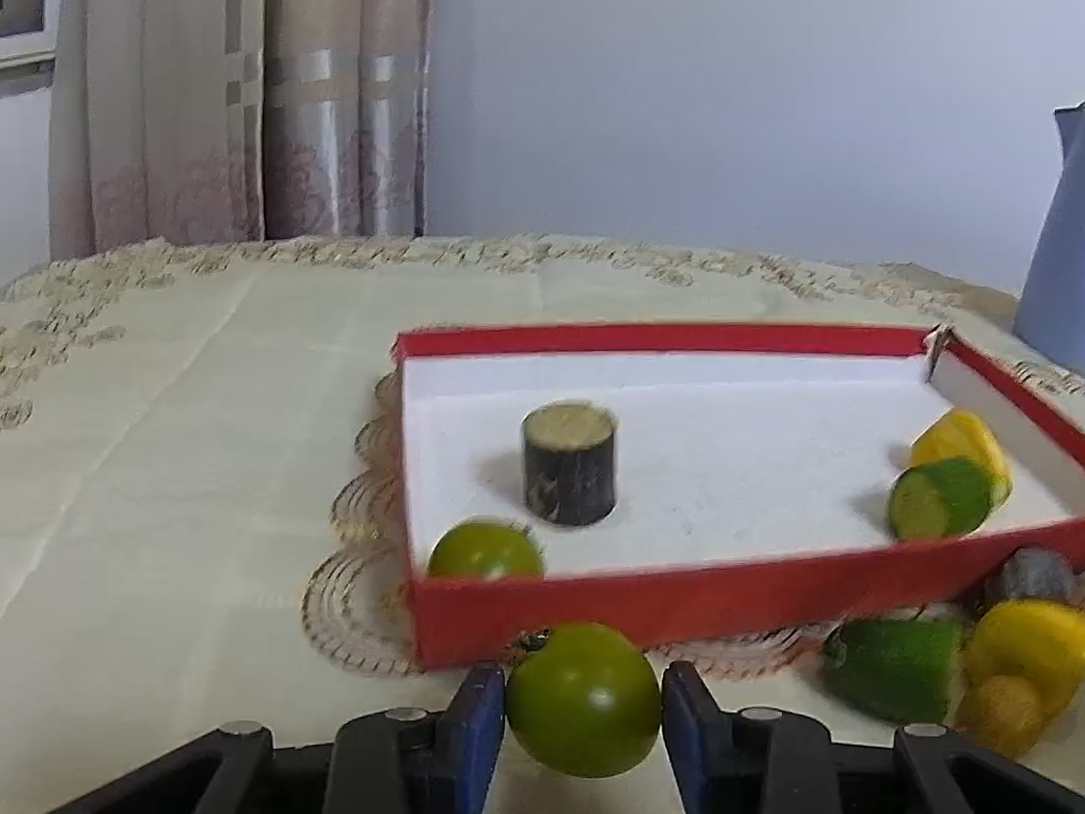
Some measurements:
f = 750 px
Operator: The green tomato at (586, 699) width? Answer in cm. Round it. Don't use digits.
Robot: Three centimetres
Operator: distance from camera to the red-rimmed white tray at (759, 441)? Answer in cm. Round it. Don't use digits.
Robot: Thirty-four centimetres
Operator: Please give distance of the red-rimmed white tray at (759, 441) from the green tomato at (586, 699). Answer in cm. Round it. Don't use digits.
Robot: Twenty-three centimetres
